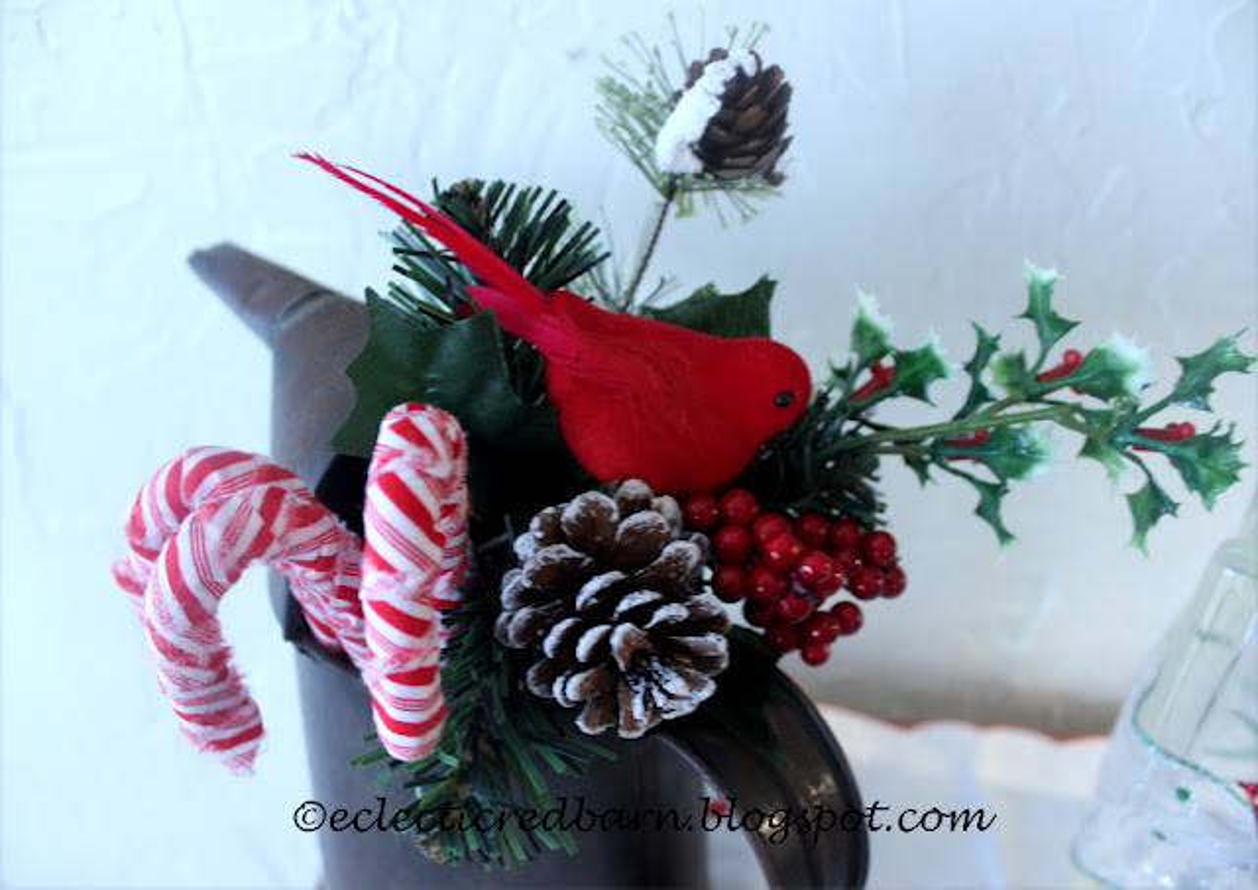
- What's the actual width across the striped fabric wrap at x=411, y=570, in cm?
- 2.3 cm, roughly.
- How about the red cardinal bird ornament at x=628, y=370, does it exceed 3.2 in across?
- No.
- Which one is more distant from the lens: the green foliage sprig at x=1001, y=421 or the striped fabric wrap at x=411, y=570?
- The more distant is the green foliage sprig.
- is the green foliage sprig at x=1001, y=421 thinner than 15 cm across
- Yes.
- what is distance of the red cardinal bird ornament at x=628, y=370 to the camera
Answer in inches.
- 13.4 in, roughly.
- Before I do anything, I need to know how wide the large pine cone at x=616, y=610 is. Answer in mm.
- 60 mm or so.
